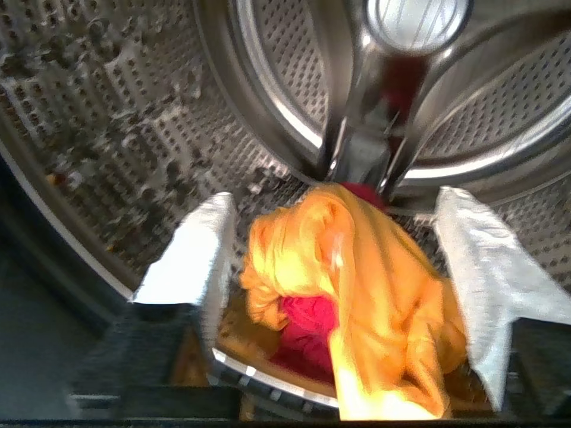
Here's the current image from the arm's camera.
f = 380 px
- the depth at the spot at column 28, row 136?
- Measured from the camera, the spot at column 28, row 136 is 24.1 cm away.
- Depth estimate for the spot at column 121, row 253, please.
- In this image, the depth of the spot at column 121, row 253 is roughly 27.0 cm.
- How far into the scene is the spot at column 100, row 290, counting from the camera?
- The spot at column 100, row 290 appears at a camera distance of 25.5 cm.
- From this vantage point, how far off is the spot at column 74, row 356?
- The spot at column 74, row 356 appears at a camera distance of 22.8 cm.
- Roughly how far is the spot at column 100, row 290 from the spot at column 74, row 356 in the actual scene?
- As the crow flies, the spot at column 100, row 290 to the spot at column 74, row 356 is 4.3 cm.
